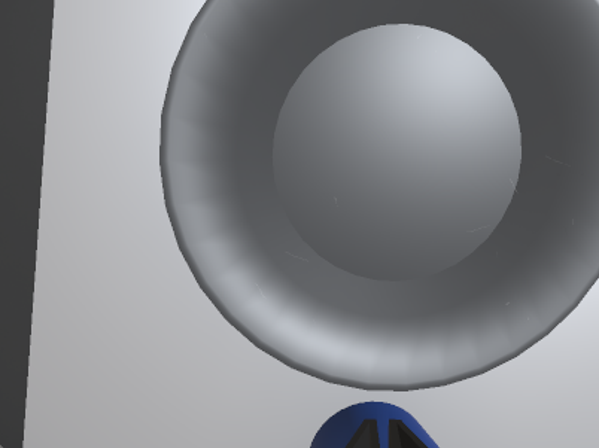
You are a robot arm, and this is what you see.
Tell me the distance from the camera to the plate at pixel x=401, y=140. In centimetres, please. Just the number.
20.4
At what distance from the camera does point x=128, y=30 appear? In centimetres, please. Just the number.
19.4
I'm checking: point x=370, y=399 further than 40 cm from the camera?
No.
Estimate the distance between the camera and point x=106, y=447. In centimetres, please. Just the number.
21.8
Compute the norm of the vector from point x=70, y=218 to the plate at pixel x=401, y=140. In centimetres, please. Just the number.
11.8
what depth is point x=76, y=316 at
In centimetres, please. Just the number.
20.9
